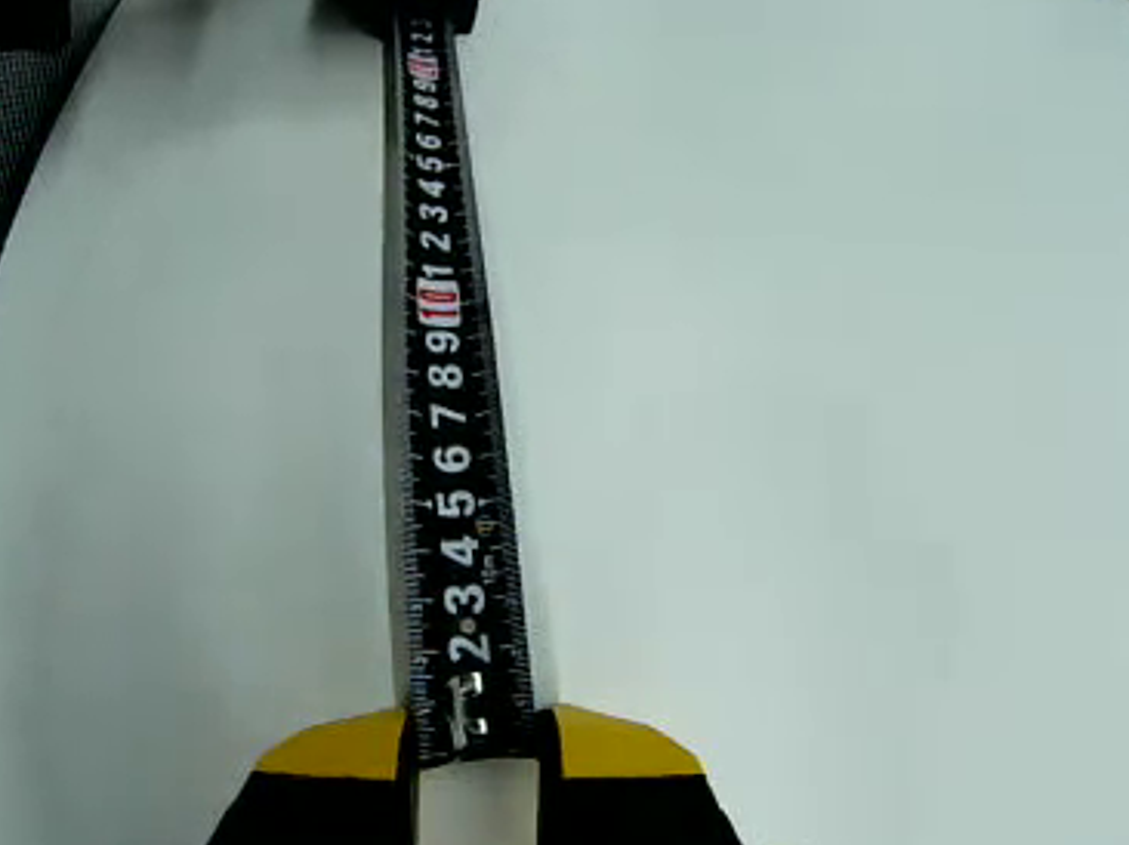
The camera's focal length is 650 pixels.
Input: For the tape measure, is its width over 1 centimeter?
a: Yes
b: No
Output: a
